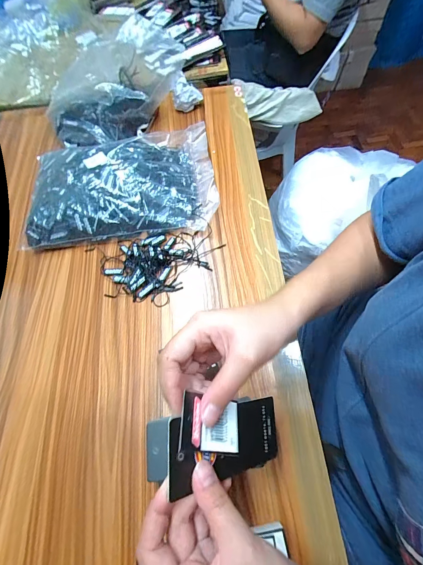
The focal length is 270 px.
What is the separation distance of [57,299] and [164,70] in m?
0.49

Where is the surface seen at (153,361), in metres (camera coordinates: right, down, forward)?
(-0.068, 0.094, 0.321)

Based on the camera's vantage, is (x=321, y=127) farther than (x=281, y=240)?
Yes

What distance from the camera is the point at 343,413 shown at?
0.27 m

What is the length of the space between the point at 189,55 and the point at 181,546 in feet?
2.43

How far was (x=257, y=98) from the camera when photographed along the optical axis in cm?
86.1

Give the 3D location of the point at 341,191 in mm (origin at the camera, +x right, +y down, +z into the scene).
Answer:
(451, -316, 934)

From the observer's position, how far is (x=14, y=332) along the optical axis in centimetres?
35.0

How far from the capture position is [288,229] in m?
0.94

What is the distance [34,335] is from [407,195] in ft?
1.46

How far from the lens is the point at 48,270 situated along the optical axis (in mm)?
386

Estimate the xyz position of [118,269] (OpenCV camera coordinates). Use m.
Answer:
(-0.129, -0.018, 0.374)

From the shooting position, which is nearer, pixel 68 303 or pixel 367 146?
pixel 68 303

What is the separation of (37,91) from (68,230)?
0.38m

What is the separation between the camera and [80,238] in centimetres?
38.5

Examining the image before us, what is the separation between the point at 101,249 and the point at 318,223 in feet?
2.52

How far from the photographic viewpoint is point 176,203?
0.40 metres

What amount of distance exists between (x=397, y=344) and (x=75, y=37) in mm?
877

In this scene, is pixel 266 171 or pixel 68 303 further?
pixel 266 171

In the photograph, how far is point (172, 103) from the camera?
51.8cm

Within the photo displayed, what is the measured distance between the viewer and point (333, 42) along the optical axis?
32.54 inches

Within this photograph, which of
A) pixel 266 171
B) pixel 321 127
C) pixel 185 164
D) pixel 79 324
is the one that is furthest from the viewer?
pixel 321 127

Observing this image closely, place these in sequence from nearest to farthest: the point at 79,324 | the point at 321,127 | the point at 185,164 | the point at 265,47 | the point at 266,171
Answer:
1. the point at 79,324
2. the point at 185,164
3. the point at 265,47
4. the point at 266,171
5. the point at 321,127
